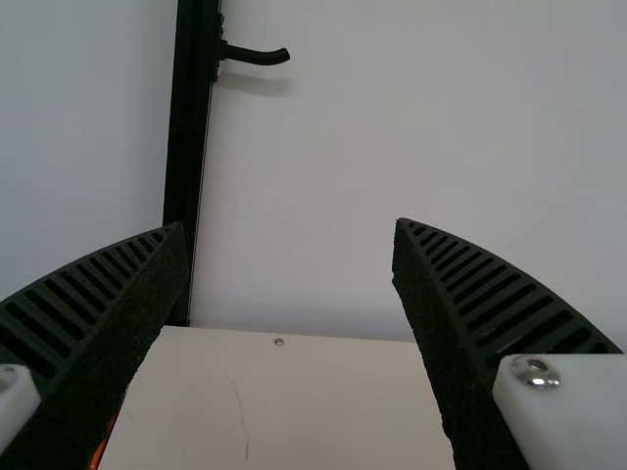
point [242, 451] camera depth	37.2 centimeters.
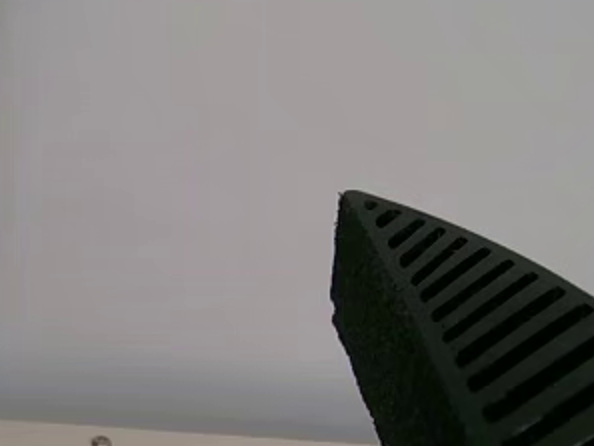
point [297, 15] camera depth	56.2 centimeters.
